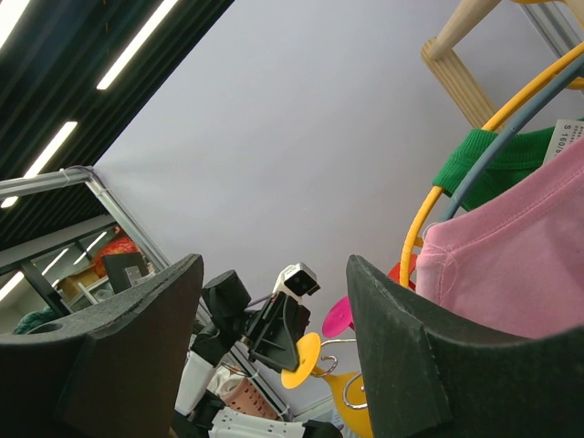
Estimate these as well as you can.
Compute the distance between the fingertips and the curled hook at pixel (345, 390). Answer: about 35.8 cm
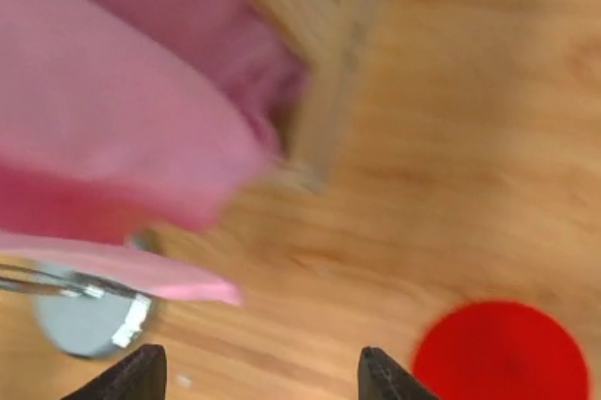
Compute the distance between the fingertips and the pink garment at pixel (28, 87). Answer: about 16.0 cm
